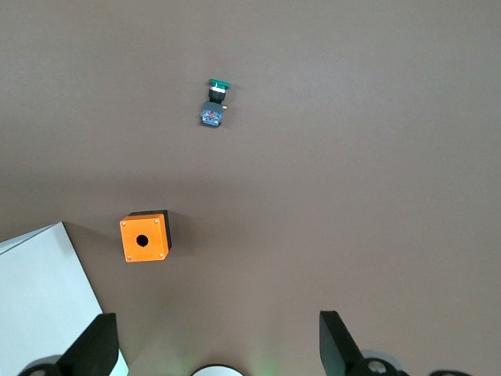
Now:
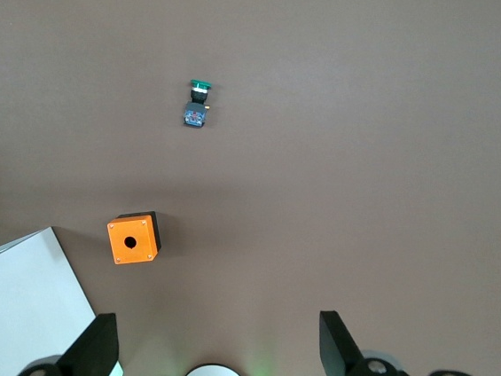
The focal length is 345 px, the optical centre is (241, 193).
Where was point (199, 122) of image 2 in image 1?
[215, 122]
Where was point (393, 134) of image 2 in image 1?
[410, 141]
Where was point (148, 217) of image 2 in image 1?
[161, 216]
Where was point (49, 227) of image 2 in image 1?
[60, 222]
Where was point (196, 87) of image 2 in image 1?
[214, 86]
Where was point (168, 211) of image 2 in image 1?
[180, 210]
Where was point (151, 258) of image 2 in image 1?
[162, 257]
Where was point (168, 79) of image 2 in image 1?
[186, 77]
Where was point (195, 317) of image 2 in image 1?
[203, 318]
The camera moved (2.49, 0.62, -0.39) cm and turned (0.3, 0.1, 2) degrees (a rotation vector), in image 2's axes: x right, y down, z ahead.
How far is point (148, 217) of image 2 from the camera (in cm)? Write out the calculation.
Match in image 1: (161, 216)
Lens distortion: small
Without the rotation = (161, 216) rotated by (-0.3, -0.1, -2) degrees = (161, 221)
Disparity in x = 161 − 148 = 13 px
Pixels from centre = 161 − 241 = -80 px
Depth = (focal length × move right − pixels from centre × move ahead) ÷ disparity = (345 × 2.49 − (-80) × (-0.39)) ÷ 13 = (859.05 − 31.2) ÷ 13 = 827.85 ÷ 13 = 63.7 cm
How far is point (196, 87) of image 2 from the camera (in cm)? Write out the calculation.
Match in image 1: (214, 86)
Lens distortion: small
Without the rotation = (214, 86) rotated by (-0.3, -0.1, -2) degrees = (210, 89)
Disparity in x = 210 − 196 = 14 px
Pixels from centre = 210 − 241 = -31 px
Depth = (focal length × move right − pixels from centre × move ahead) ÷ disparity = (345 × 2.49 − (-31) × (-0.39)) ÷ 14 = (859.05 − 12.09) ÷ 14 = 846.96 ÷ 14 = 60.5 cm
